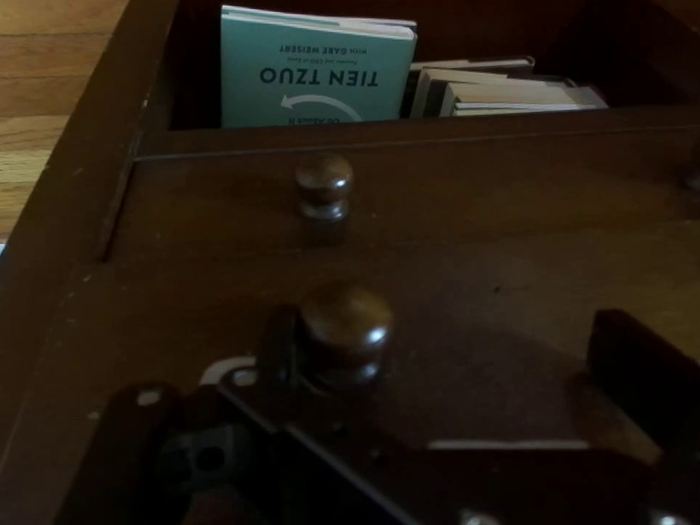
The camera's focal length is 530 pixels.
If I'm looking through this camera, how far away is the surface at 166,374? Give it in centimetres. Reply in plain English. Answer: That's 16.9cm.
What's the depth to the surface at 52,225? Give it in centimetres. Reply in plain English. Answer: Depth: 22.0cm.
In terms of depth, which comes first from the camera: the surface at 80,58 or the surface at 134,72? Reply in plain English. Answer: The closer one is the surface at 134,72.
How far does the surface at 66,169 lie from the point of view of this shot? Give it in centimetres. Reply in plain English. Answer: 24.8cm from the camera.
